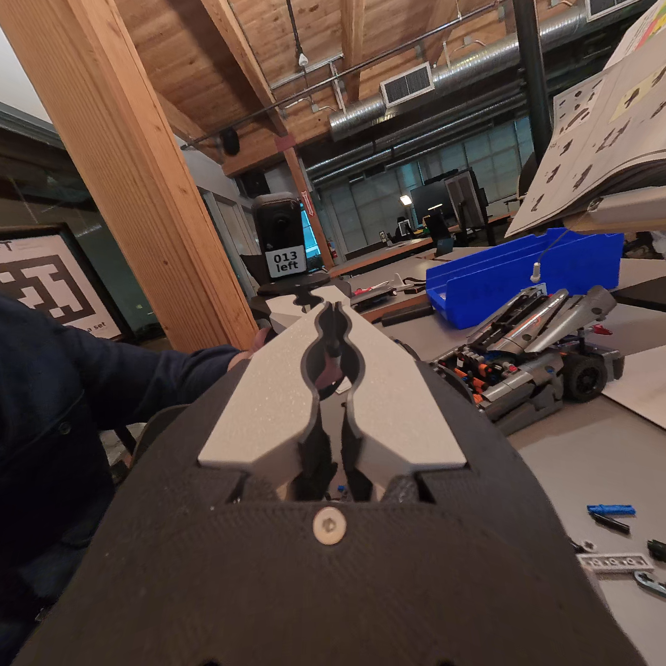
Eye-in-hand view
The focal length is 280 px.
Quick check: how far is the spot at 292,107 from the spot at 328,291?
A: 2613 centimetres
B: 547 centimetres
C: 1196 centimetres
Answer:
B
Estimate the camera's range to the spot at 292,107.
A: 94 centimetres
B: 204 centimetres
C: 439 centimetres
Answer:
C
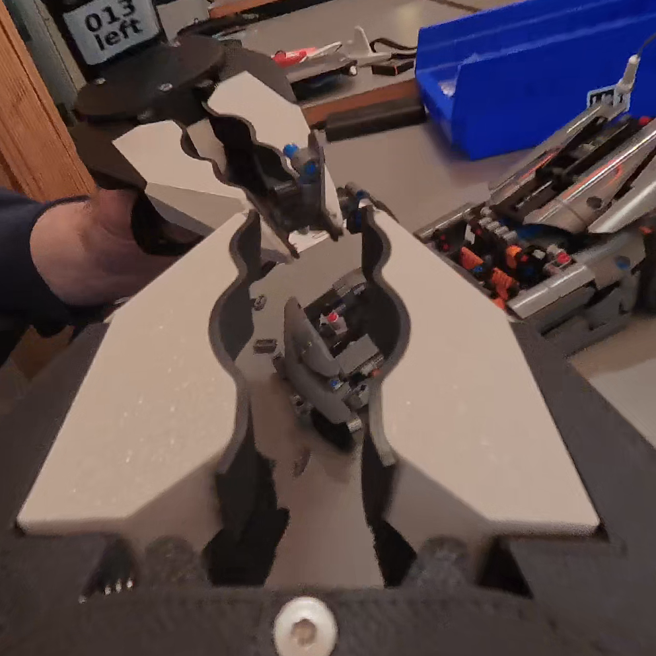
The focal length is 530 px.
Quick check: how far is the spot at 516,62 from the spot at 363,153?
A: 21 centimetres
B: 31 centimetres
Answer:
A
Estimate the camera's range to the spot at 516,62.
A: 46 centimetres
B: 25 centimetres
Answer:
A
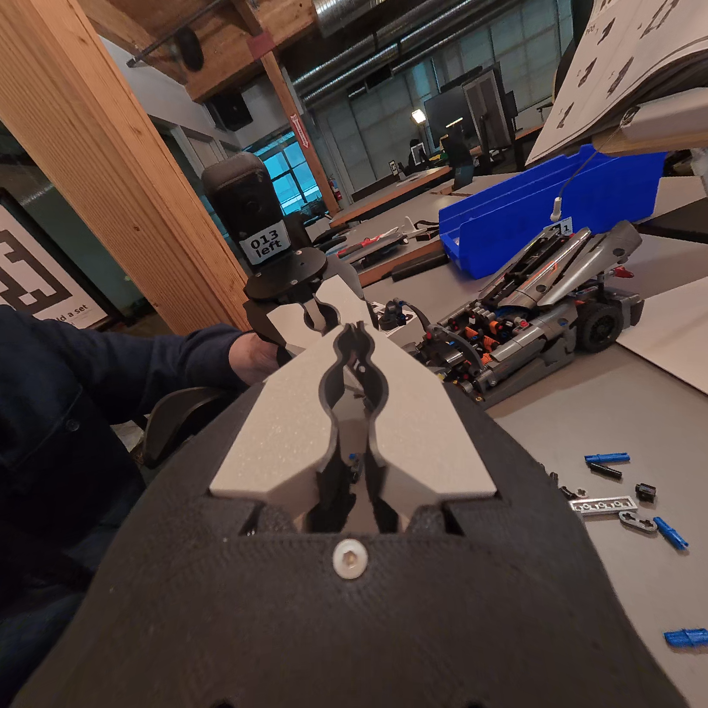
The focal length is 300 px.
Quick check: how far is the spot at 705,300 from the spot at 103,417?
A: 31 centimetres
B: 65 centimetres
C: 45 centimetres
D: 22 centimetres
Answer:
B
Estimate the camera's range to the spot at 676,468.
A: 7 centimetres
B: 12 centimetres
C: 18 centimetres
D: 29 centimetres
Answer:
C
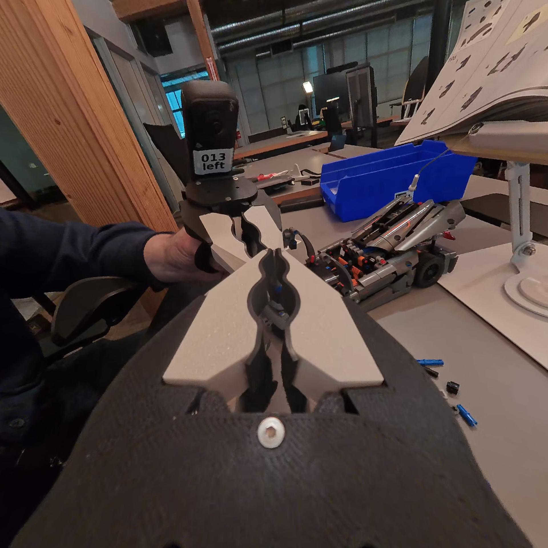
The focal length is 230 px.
Quick check: how far is the spot at 285,22 from the spot at 62,337?
A: 208 centimetres
B: 372 centimetres
C: 664 centimetres
Answer:
C
Estimate the camera's range to the spot at 11,12.
A: 42 centimetres
B: 126 centimetres
C: 73 centimetres
D: 24 centimetres
Answer:
A
